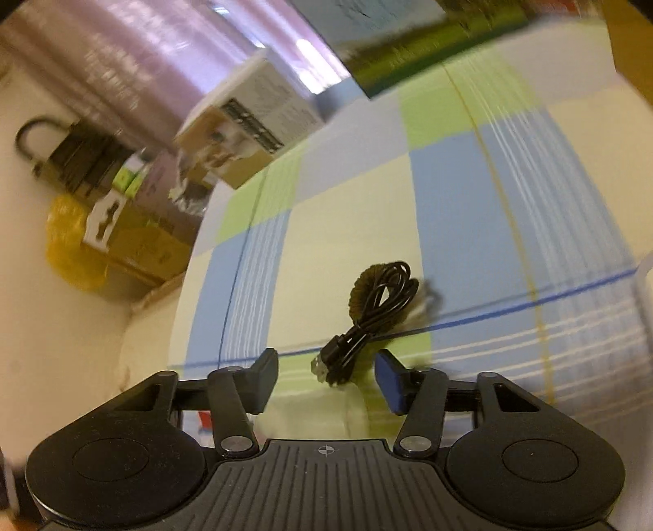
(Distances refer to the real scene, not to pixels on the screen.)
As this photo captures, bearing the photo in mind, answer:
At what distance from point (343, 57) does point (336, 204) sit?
0.644 ft

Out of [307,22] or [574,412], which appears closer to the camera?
[574,412]

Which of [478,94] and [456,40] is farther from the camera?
[456,40]

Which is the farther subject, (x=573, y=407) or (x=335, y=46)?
(x=335, y=46)

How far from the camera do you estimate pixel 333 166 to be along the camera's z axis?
32.6 centimetres

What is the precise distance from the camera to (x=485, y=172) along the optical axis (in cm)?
20.4

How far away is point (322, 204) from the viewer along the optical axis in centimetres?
30.7

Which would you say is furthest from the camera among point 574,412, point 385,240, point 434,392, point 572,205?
point 385,240

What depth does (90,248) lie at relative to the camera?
1017 millimetres

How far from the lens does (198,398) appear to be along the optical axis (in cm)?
8.5

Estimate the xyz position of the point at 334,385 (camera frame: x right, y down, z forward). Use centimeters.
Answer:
(0.6, 7.2, 20.7)

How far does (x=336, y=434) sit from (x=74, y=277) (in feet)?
4.897

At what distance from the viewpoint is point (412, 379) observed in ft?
0.321

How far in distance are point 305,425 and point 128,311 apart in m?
1.570

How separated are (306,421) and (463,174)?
22.5 cm

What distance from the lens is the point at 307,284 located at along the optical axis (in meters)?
0.269

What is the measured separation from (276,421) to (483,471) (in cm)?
20.4

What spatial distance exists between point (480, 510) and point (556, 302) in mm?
151

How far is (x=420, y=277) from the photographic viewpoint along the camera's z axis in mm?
204

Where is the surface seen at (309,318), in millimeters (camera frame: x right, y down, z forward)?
(-14, 29, 250)

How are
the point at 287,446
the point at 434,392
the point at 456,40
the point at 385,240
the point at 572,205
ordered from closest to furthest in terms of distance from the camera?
the point at 287,446, the point at 434,392, the point at 572,205, the point at 385,240, the point at 456,40

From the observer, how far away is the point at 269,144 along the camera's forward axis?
1.308ft

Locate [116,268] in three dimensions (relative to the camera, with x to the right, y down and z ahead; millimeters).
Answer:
(-971, -65, 1175)
